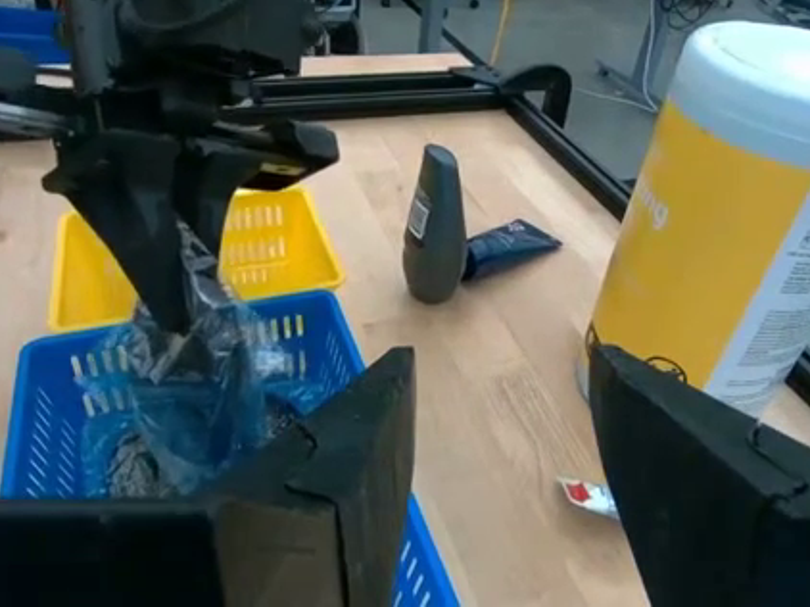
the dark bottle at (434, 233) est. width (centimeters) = 4
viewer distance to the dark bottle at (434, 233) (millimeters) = 396
